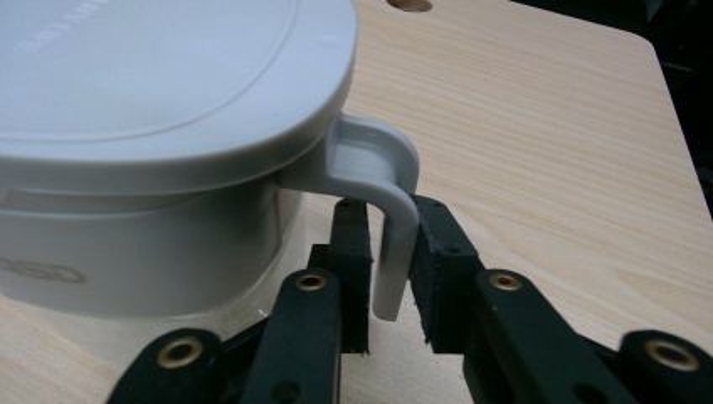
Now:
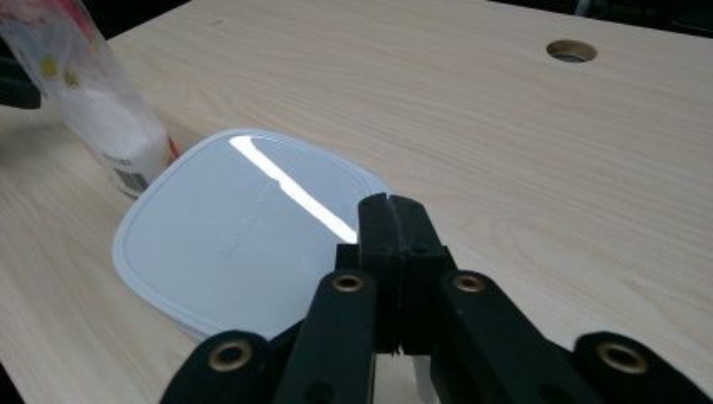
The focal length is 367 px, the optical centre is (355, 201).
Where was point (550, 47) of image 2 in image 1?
[391, 1]
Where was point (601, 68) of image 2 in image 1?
[435, 18]
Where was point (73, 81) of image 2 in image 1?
out of view
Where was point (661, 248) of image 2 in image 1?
[490, 171]
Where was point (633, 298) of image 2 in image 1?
[466, 221]
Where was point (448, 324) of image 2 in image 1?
on the gripper
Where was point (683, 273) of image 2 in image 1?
[509, 193]
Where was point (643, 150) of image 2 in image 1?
[473, 87]
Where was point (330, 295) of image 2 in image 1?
on the gripper
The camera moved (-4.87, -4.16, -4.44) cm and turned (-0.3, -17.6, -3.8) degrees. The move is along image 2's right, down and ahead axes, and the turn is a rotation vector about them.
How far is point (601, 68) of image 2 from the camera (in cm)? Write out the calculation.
Same point in image 1: (435, 18)
Lens distortion: small
Without the rotation = (435, 18) rotated by (0.3, 17.6, 3.8) degrees = (581, 2)
Shift in y = 2 - 68 = -66 px
Pixels from centre = 2 - 201 = -199 px
Depth = (focal length * move down - pixels from centre * move ahead) / shift = (367 * (-4.16) - (-199) * (-4.44)) / (-66) = (-1526.72 - 883.56) / (-66) = -2410.28 / (-66) = 36.5 cm
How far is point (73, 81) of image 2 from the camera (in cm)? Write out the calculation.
Same point in image 1: out of view, so can't triangulate
Depth ≈ 19.8 cm
